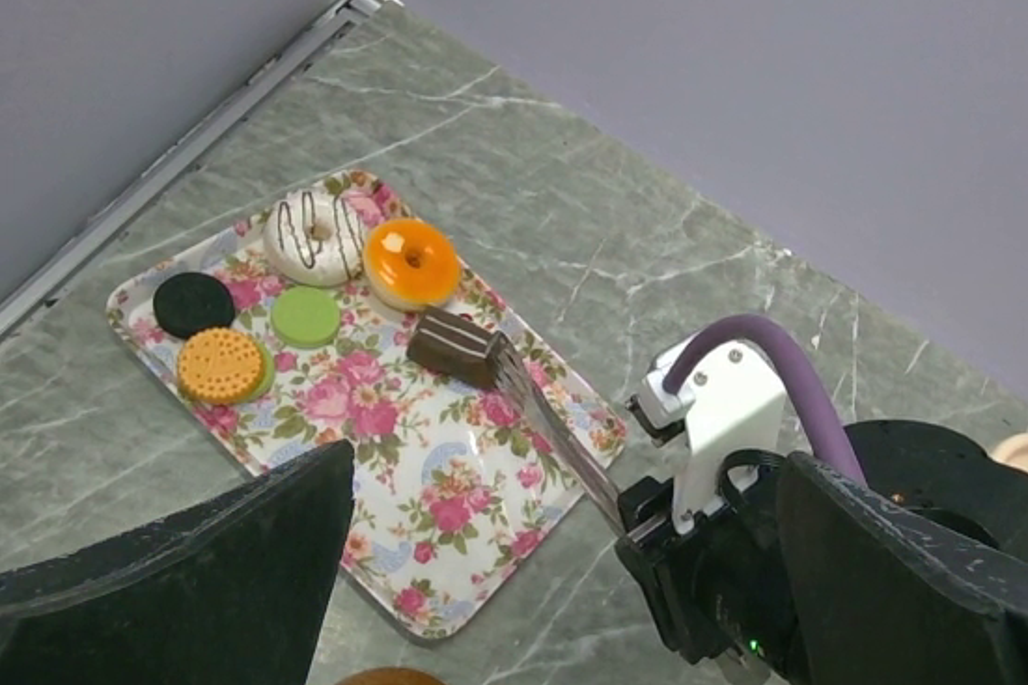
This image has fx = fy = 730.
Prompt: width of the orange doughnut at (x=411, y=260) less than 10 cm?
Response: Yes

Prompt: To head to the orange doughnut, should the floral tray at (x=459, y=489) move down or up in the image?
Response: Up

